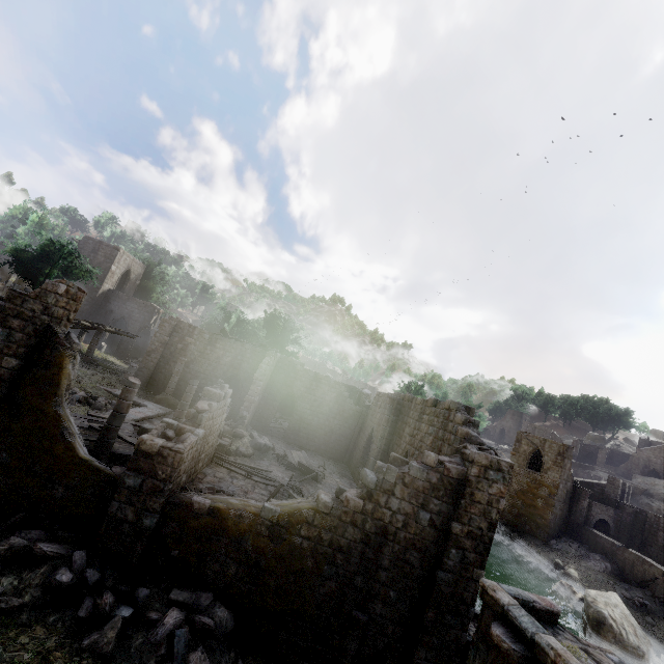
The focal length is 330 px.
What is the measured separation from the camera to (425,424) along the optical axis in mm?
15508

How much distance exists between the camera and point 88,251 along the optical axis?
35750 millimetres

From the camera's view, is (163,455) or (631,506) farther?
(631,506)

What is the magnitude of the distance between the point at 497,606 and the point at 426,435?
29.1ft

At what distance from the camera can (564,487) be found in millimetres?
39469

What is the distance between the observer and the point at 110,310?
36094mm

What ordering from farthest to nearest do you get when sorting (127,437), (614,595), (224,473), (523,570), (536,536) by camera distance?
(536,536), (523,570), (614,595), (224,473), (127,437)

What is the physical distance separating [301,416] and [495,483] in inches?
830

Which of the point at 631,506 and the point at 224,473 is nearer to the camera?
the point at 224,473

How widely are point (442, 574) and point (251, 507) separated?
6045 millimetres

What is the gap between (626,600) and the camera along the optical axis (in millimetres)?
29141

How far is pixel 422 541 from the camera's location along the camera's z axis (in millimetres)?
10273

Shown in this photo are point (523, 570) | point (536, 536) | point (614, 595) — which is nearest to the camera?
point (614, 595)

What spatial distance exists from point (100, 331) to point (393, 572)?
27086mm

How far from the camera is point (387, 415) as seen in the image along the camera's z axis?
20.4 meters

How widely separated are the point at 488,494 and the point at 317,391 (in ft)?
67.9

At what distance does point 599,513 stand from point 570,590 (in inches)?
666

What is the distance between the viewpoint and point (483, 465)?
10359mm

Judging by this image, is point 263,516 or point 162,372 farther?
point 162,372

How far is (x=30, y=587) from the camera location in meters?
7.76

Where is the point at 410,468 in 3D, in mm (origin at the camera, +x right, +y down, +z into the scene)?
(2492, 4341, 10562)

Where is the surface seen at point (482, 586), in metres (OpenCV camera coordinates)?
(3.01, 5.07, 6.61)

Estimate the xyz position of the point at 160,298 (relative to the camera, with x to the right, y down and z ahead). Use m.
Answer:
(-24.07, -4.73, 46.53)
